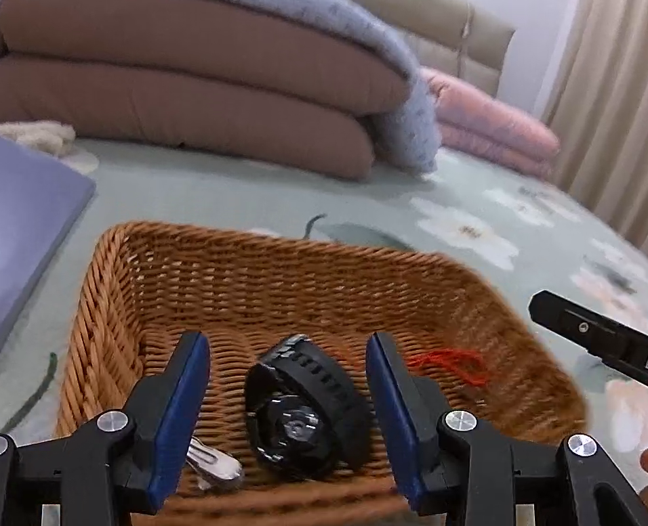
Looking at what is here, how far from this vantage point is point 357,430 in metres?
0.17

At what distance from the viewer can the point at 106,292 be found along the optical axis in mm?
183

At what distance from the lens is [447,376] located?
288 mm

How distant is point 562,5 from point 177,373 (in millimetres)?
2717

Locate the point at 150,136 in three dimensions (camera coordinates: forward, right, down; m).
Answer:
(0.508, -0.231, -0.168)

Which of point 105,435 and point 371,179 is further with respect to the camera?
point 371,179

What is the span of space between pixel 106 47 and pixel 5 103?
0.516 ft

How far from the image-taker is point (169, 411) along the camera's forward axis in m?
0.08

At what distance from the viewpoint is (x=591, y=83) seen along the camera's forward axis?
173.0cm

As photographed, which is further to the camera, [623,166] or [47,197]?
[623,166]

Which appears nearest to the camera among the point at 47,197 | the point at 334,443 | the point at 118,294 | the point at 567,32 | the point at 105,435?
the point at 105,435

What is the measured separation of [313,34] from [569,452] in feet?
1.98

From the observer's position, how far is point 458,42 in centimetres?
168.0

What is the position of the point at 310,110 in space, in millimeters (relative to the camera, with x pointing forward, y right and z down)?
(589, -18, -224)

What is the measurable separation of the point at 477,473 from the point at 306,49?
1.922 feet

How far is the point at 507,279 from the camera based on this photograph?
0.52 meters

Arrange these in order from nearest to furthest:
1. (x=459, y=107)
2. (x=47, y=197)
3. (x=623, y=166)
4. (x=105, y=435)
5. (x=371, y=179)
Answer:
(x=105, y=435)
(x=47, y=197)
(x=371, y=179)
(x=459, y=107)
(x=623, y=166)

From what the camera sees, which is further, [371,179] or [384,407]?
[371,179]

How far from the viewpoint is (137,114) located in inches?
18.87

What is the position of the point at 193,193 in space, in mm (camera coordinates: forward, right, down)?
(443, -144, -76)

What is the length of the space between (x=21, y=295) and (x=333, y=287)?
0.22 metres

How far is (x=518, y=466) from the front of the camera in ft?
0.23

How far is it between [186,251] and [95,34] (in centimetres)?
37.6
